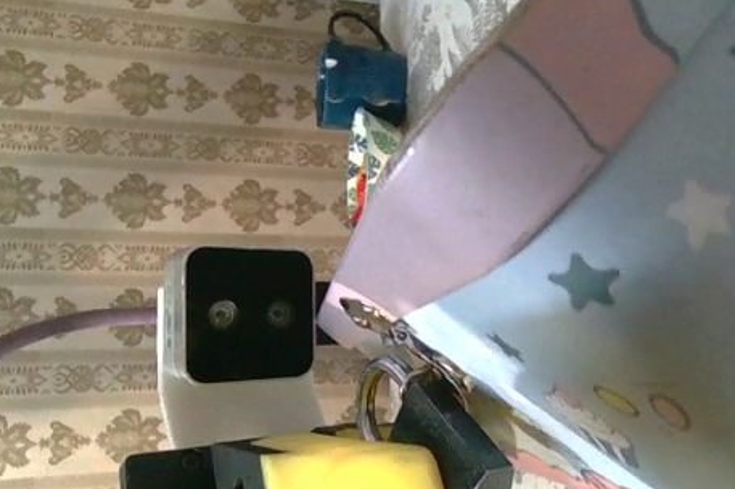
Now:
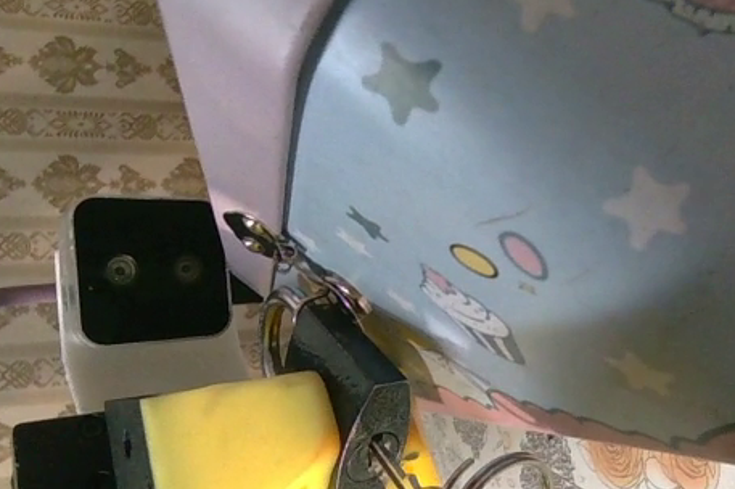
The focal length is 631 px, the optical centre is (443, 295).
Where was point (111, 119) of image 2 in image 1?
[179, 141]
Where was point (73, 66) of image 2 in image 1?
[147, 91]
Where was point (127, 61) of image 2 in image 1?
[196, 87]
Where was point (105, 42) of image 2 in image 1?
[177, 69]
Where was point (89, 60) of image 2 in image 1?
[161, 85]
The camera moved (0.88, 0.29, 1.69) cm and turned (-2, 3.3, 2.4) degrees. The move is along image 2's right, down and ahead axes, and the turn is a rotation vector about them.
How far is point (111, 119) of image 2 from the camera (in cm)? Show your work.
Same point in image 1: (179, 141)
Lens distortion: small
Without the rotation = (179, 141) rotated by (2, -3.3, -2.4) degrees = (126, 125)
Shift in x = 126 − 111 = 15 px
Pixels from centre = 126 − 443 = -317 px
Depth = (focal length × move right − pixels from centre × move ahead) / shift = (631 × 0.88 − (-317) × 1.69) / 15 = (555.28 − (-535.73)) / 15 = 1091.01 / 15 = 72.7 cm
